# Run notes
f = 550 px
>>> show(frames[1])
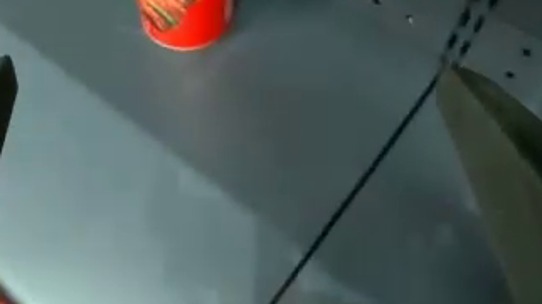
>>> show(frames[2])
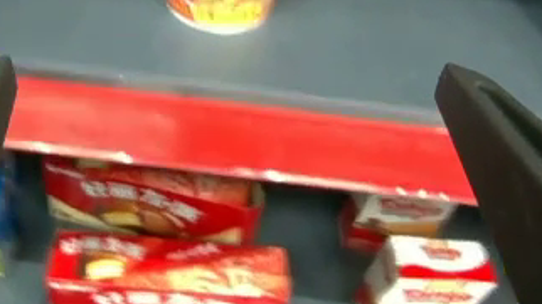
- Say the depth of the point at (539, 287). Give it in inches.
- Around 3.8 inches.
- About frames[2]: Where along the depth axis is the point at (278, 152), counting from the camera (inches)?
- Around 11.9 inches.
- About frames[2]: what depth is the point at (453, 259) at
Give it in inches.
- Around 22.9 inches.
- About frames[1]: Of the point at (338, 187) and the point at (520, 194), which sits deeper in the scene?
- The point at (338, 187).
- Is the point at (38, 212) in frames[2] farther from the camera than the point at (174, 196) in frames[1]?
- Yes.
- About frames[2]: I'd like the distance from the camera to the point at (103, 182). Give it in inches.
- Around 23.5 inches.
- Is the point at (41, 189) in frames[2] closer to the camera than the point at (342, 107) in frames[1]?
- No.
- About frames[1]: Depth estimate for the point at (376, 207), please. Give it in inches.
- Around 13.7 inches.
